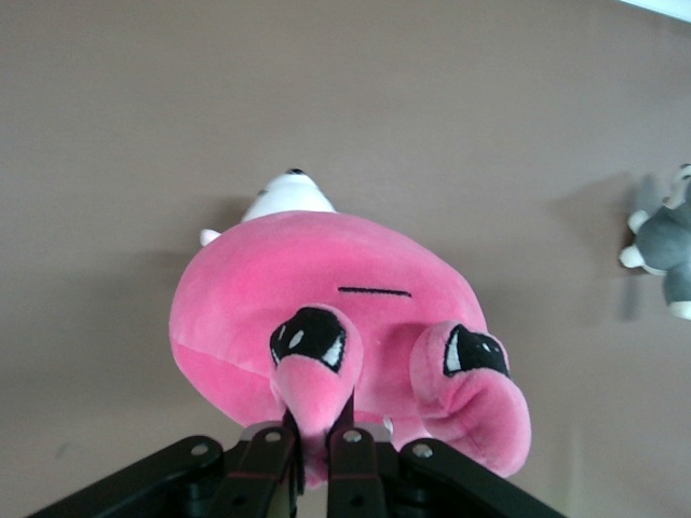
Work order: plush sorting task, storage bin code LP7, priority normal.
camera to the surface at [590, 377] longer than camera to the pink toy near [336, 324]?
Yes
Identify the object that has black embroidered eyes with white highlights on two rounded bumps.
It is a pink plush toy with eyes on two raised bumps.
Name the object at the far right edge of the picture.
A gray and white plush toy
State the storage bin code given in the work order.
LP7
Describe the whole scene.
A black gripper at the bottom of the picture is closing on part of a pink plush toy. A white object with a dark tip is partly hidden behind the toy, and a gray and white plush toy is cut off by the right edge. They are all set against a plain, beige-gray surface.
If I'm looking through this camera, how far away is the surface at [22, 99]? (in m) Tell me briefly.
Approximately 0.437 m.
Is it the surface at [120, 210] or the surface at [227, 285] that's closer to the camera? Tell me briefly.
The surface at [227, 285], I think.
